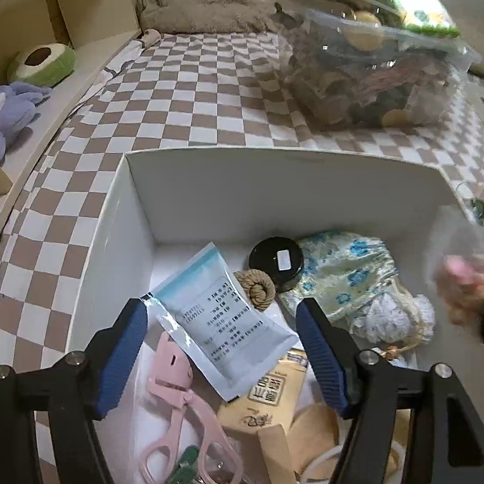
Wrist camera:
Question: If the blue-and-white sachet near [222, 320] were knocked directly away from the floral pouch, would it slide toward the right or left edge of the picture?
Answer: left

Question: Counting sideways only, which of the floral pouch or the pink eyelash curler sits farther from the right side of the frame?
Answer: the pink eyelash curler

